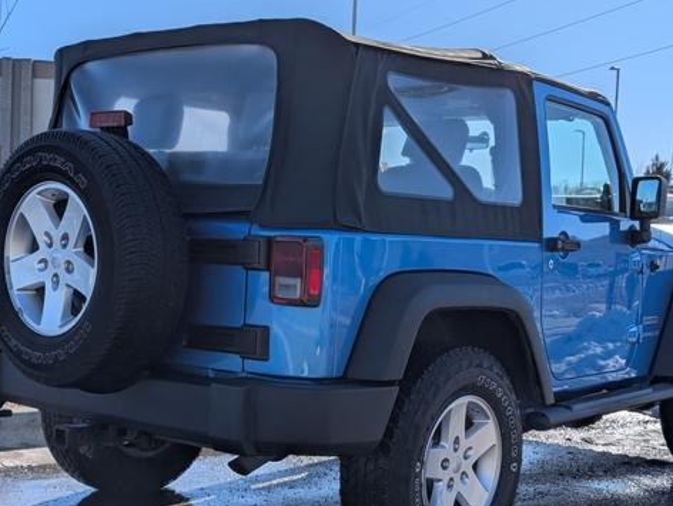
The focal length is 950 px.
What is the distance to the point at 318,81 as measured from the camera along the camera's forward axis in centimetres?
355

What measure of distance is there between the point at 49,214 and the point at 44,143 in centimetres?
27

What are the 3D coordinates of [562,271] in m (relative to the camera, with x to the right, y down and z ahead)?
(1.07, 0.09, 4.46)

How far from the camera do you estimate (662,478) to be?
5620 millimetres

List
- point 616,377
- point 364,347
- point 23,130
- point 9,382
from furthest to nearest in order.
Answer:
point 23,130, point 616,377, point 9,382, point 364,347

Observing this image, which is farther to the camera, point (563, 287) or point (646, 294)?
point (646, 294)

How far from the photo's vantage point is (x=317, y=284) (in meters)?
3.33

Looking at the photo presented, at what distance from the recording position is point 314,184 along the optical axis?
3454 mm

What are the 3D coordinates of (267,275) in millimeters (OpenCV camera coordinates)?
(-249, 83, 3430)

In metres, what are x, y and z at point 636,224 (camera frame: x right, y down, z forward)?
(1.67, -0.16, 5.20)

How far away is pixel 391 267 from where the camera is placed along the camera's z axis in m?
3.56

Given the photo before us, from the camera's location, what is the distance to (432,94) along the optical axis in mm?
3922

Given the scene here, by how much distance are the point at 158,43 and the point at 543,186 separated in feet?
6.08

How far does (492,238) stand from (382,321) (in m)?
0.89

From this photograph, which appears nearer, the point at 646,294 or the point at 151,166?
the point at 151,166

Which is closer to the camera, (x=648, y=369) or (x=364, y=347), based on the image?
(x=364, y=347)

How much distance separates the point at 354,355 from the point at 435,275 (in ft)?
1.63

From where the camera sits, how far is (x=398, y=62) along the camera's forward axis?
12.3ft

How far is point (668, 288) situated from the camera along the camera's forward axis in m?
5.47

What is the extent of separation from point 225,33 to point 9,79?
42.4 meters

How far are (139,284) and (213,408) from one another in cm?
50

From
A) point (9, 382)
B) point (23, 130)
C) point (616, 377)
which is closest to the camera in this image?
point (9, 382)

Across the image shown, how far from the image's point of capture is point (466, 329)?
4.11 m
